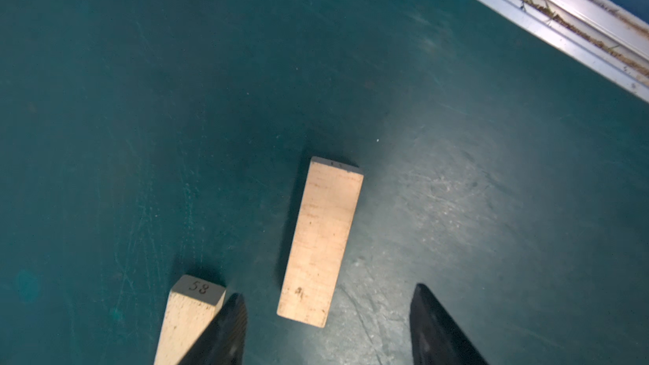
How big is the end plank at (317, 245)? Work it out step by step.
Real size: about 7.6 cm
Edge pixels: (300, 321), (338, 162)
Size in the image = sqrt((338 - 300)^2 + (321 - 162)^2) = 163 px
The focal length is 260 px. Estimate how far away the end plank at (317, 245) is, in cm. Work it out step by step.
Distance = focal length * real size / size in the image = 260 * 7.6 / 163 = 12.1 cm
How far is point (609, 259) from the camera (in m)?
0.133
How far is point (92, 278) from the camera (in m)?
0.148
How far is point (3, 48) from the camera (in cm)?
13.2
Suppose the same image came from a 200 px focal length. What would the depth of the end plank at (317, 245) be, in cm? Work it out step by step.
Distance = focal length * real size / size in the image = 200 * 7.6 / 163 = 9.3 cm
